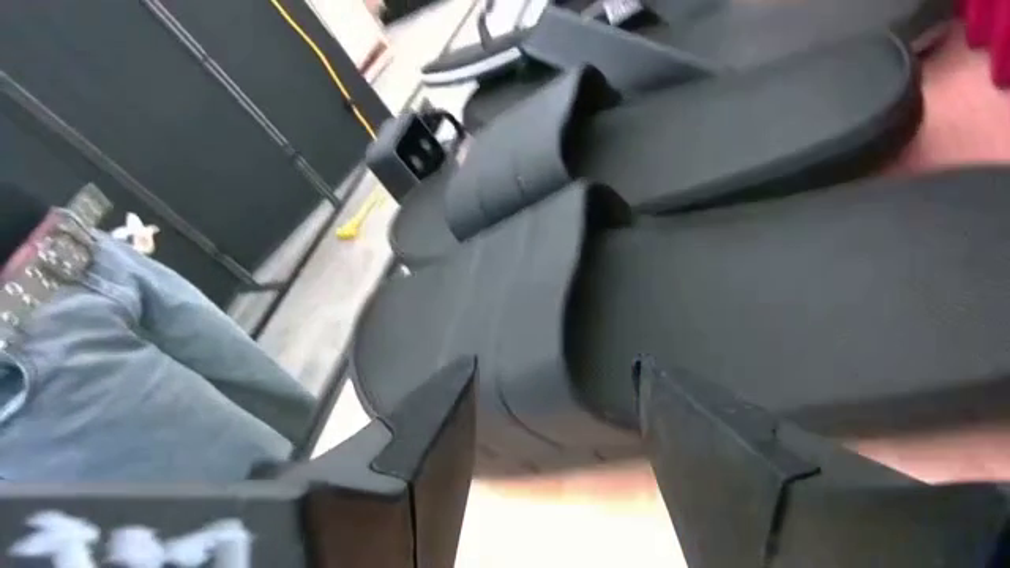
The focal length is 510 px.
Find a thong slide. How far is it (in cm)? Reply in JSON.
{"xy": [774, 131], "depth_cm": 22.3}
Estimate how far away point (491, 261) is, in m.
0.207
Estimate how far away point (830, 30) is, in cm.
25.8
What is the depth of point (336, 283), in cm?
204.3
